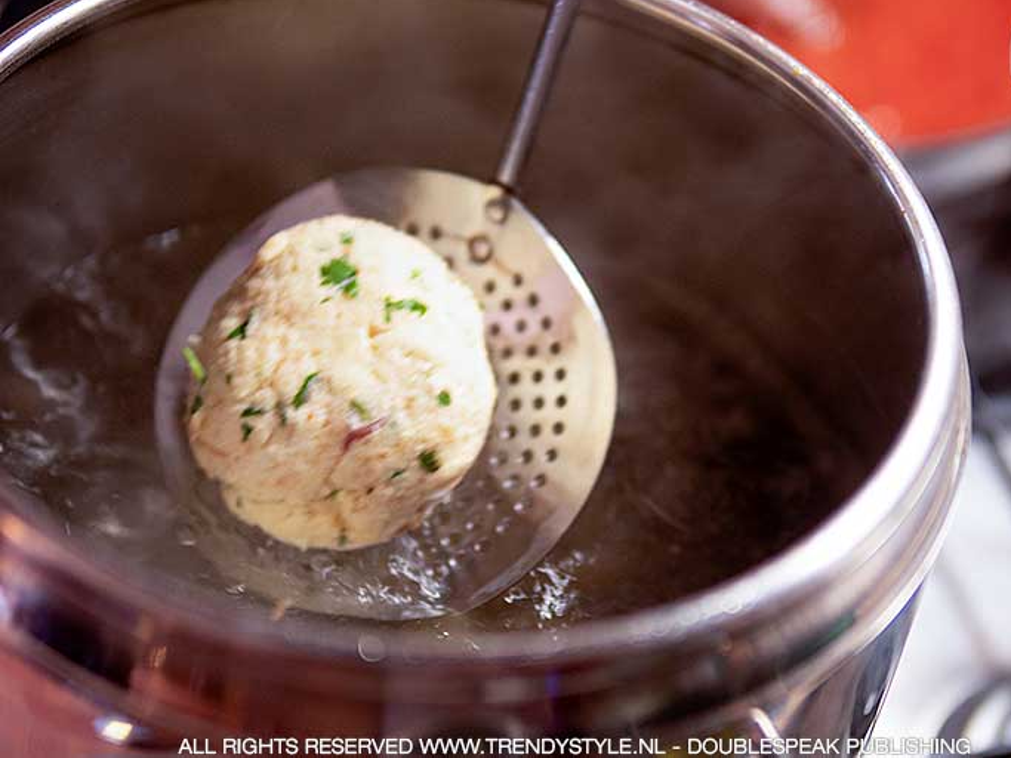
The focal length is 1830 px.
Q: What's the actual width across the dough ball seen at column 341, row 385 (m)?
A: 0.071
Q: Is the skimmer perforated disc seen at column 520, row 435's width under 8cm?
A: no
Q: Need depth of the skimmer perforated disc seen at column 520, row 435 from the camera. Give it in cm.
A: 43.8
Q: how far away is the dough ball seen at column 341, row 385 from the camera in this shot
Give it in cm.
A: 38.7
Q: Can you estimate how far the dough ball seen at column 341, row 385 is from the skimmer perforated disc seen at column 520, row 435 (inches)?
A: 2.5
